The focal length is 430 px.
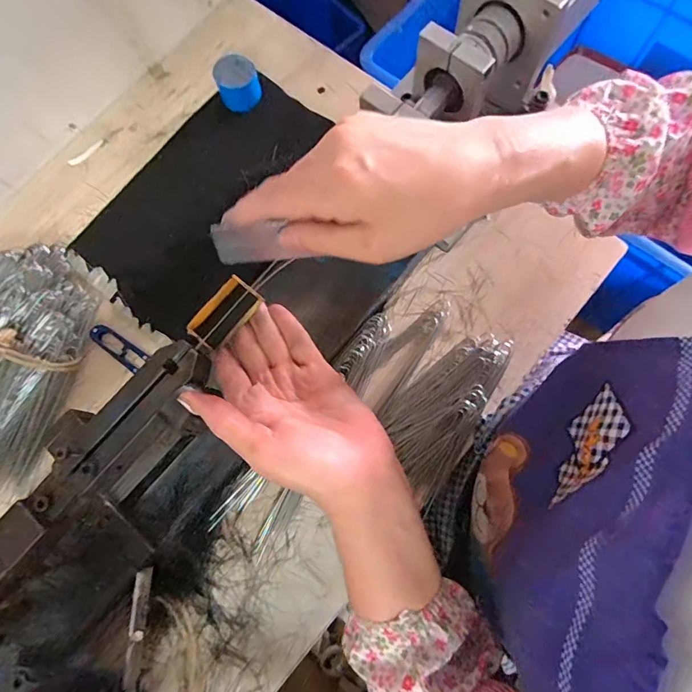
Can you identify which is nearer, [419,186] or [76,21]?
[419,186]

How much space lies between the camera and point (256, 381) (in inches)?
11.42

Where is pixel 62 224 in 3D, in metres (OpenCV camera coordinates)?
(-0.336, -0.144, 0.506)

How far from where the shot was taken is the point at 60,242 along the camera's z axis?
0.50 metres

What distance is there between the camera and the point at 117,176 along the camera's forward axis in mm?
520

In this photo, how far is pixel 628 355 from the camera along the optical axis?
25.9 cm

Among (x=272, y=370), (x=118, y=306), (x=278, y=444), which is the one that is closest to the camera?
(x=278, y=444)

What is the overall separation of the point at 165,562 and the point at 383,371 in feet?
0.90

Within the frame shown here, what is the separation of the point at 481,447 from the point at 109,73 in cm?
61.2

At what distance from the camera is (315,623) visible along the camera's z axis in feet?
1.29

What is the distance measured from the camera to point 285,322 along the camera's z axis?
30.7 centimetres

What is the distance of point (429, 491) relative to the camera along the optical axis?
1.322 ft

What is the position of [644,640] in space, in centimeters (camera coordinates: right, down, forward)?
(11.6, 11.4, 16.6)

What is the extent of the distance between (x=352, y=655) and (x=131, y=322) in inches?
14.94

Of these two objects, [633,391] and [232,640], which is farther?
[232,640]

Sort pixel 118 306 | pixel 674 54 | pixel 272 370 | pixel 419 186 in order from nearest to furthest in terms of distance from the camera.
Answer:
pixel 419 186 → pixel 272 370 → pixel 118 306 → pixel 674 54

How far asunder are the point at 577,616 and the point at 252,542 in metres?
0.30

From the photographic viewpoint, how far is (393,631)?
0.854ft

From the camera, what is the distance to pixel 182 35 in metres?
0.56

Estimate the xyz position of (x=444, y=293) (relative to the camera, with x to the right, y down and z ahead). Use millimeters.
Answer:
(107, -56, 463)

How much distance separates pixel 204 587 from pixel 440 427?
270 mm

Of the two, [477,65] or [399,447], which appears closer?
[477,65]

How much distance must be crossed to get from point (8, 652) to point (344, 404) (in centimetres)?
34.3
